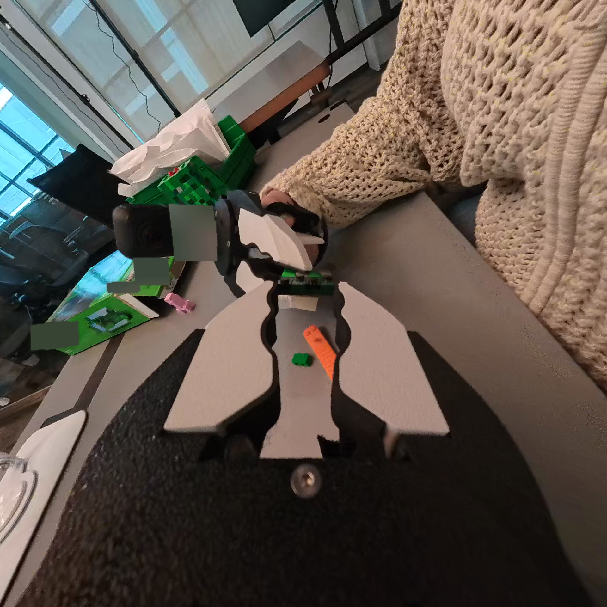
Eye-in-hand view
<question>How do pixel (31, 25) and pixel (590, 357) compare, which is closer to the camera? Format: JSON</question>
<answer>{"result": "pixel (590, 357)"}</answer>
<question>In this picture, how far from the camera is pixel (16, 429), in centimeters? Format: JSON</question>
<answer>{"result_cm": 208.4}</answer>
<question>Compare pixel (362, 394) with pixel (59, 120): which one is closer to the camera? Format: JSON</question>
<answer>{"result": "pixel (362, 394)"}</answer>
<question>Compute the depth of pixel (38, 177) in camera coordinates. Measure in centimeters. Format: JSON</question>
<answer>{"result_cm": 107.7}</answer>
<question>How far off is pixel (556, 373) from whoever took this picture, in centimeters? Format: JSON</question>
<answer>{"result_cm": 15.3}</answer>
